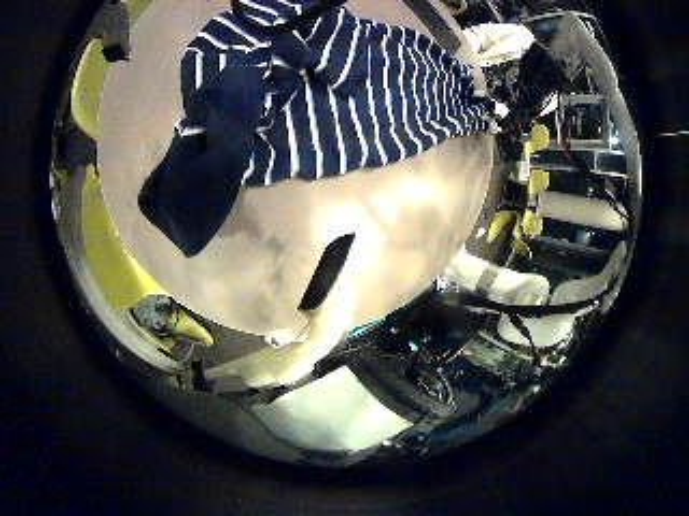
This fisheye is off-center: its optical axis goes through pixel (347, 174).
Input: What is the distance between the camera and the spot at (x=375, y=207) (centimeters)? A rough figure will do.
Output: roughly 22 cm
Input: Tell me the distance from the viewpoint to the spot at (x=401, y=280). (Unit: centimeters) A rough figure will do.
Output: roughly 25 cm
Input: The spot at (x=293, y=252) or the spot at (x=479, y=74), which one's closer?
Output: the spot at (x=293, y=252)
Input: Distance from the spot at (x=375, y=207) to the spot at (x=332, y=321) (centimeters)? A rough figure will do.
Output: roughly 21 cm
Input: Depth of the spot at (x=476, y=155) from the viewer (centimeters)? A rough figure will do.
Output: roughly 33 cm
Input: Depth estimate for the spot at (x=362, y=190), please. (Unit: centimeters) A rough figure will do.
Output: roughly 21 cm
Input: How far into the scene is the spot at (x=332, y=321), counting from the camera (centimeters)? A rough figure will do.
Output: roughly 21 cm
